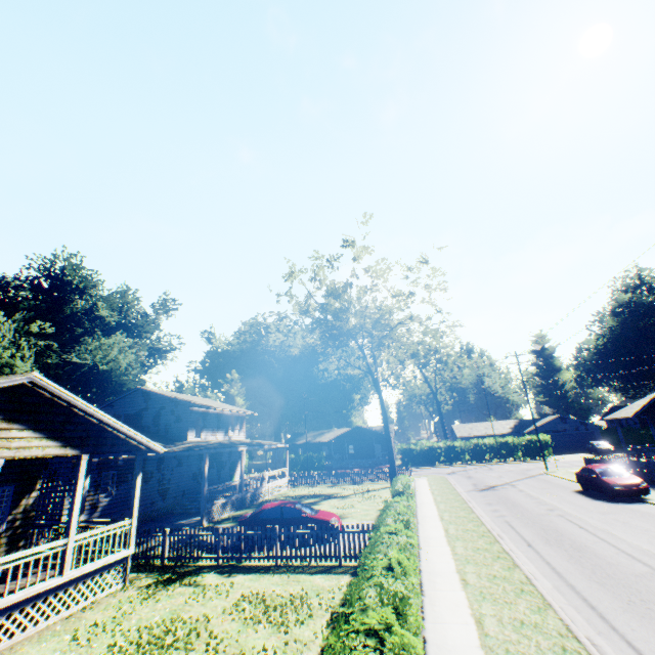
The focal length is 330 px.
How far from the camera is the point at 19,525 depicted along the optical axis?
42.9ft

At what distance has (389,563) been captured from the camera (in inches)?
281

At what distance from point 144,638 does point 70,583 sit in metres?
3.72

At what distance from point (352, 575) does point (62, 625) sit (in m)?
8.45

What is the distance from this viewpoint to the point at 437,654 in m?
6.62

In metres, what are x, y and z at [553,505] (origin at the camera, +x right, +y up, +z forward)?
(12.79, -10.06, 18.56)

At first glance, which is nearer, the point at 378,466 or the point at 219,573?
the point at 219,573

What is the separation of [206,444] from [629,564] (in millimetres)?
23206

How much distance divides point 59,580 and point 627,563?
17.3m

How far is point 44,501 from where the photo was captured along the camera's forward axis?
1748 cm

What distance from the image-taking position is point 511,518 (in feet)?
54.3

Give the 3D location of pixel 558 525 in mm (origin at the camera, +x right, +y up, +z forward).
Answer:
(10394, -8919, 14750)

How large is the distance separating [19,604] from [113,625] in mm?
2470

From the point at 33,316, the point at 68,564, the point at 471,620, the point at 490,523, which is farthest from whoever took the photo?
the point at 33,316

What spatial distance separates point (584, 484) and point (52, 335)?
5228 cm

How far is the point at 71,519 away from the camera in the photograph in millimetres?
10273

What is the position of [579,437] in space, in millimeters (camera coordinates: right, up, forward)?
(40177, -17521, 52156)

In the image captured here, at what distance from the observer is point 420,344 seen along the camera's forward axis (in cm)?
6153

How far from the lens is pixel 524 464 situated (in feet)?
131

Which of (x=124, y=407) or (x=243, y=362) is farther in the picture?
(x=243, y=362)

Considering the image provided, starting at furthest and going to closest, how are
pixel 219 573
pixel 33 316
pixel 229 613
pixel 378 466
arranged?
pixel 378 466, pixel 33 316, pixel 219 573, pixel 229 613

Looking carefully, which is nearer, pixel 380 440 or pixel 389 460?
pixel 389 460

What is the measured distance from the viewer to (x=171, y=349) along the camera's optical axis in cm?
4675
